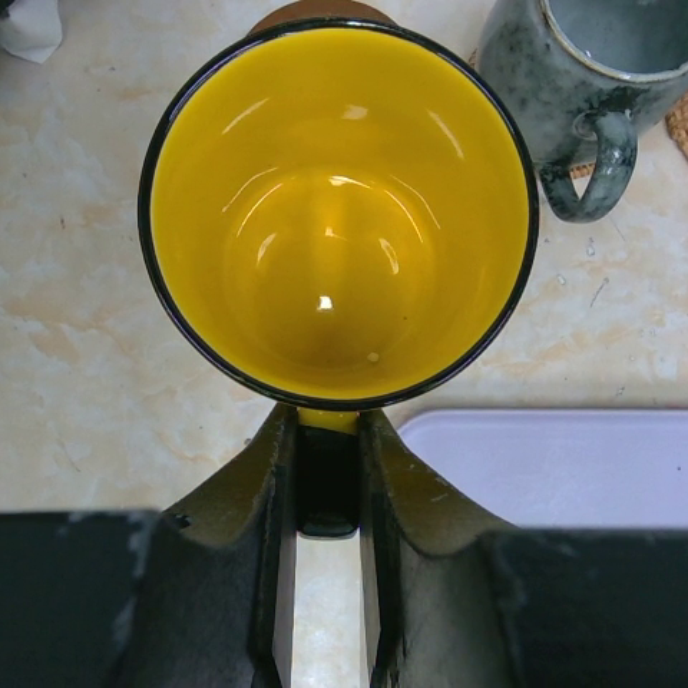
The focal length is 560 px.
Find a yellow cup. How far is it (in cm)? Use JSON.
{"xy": [338, 197], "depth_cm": 17.1}
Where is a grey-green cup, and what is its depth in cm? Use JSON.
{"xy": [586, 72], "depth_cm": 22.3}
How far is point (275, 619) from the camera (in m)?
0.072
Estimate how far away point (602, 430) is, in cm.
29.6
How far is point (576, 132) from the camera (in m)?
0.248
